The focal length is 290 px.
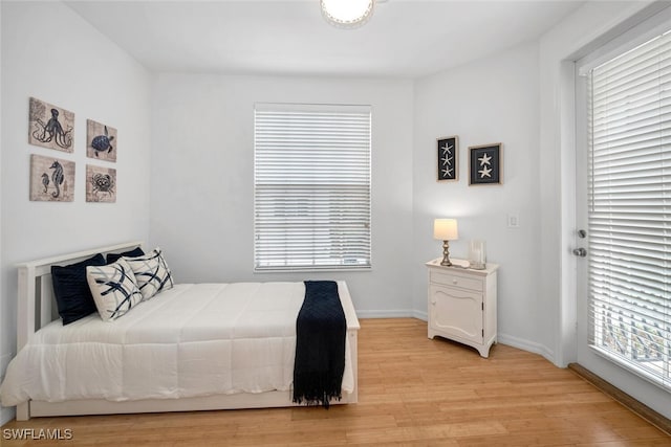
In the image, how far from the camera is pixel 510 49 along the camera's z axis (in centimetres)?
269

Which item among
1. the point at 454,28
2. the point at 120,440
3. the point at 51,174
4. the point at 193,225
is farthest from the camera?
the point at 193,225

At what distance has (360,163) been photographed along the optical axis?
332 centimetres

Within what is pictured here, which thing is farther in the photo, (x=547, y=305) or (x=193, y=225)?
(x=193, y=225)

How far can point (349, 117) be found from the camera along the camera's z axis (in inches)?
130

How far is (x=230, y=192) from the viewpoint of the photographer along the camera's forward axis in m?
3.20

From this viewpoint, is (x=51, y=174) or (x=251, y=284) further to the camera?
(x=251, y=284)

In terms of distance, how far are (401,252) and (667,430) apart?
2.23 m

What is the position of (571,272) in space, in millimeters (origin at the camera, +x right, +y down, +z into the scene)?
(1907, 398, 2301)

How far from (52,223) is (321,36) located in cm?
251

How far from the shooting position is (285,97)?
3.22 m

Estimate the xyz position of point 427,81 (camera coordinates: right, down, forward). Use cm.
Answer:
(103, -161, 322)

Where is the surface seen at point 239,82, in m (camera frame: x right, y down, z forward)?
(-1.07, -1.58, 3.18)

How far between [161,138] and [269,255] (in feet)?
5.74

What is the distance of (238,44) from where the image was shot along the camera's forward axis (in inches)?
102

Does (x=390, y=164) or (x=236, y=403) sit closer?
(x=236, y=403)

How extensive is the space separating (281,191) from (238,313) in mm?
1597

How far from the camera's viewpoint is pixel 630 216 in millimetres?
1882

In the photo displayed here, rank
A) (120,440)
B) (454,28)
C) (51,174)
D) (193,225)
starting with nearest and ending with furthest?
(120,440) → (51,174) → (454,28) → (193,225)

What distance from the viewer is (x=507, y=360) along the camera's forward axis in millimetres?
2439

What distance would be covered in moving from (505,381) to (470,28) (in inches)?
111

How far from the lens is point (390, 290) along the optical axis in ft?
11.0

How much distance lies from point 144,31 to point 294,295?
2588 millimetres
